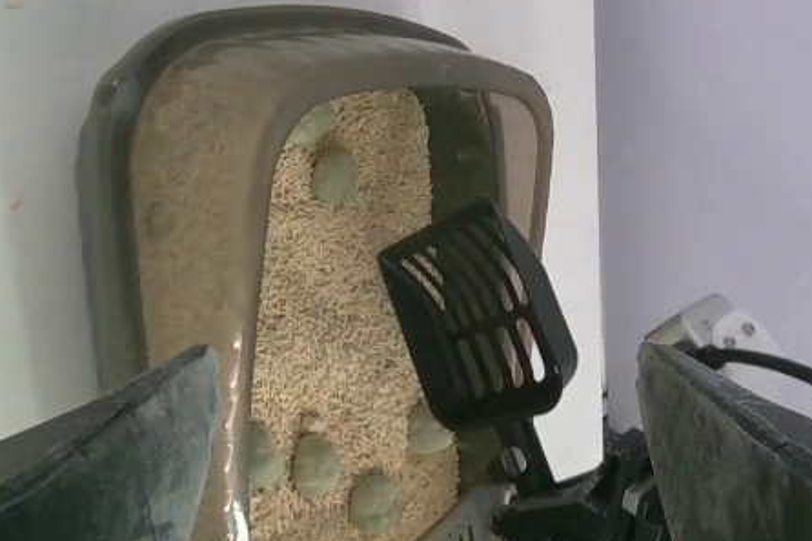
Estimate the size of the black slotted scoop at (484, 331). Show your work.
Real size ≈ 11.3 cm
Endpoints: (440, 221), (520, 421)
Size in pixels = √((520 - 440)² + (421 - 221)²) = 215 px
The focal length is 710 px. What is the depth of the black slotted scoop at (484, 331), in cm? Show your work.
Distance from the camera = focal length × real size / size in pixels = 710 × 11.3 / 215 = 37.3 cm
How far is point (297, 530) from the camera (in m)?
0.386
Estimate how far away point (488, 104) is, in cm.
41.7
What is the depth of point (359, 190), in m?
0.422
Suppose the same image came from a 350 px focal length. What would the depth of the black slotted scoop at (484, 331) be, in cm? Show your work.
Distance from the camera = focal length × real size / size in pixels = 350 × 11.3 / 215 = 18.4 cm
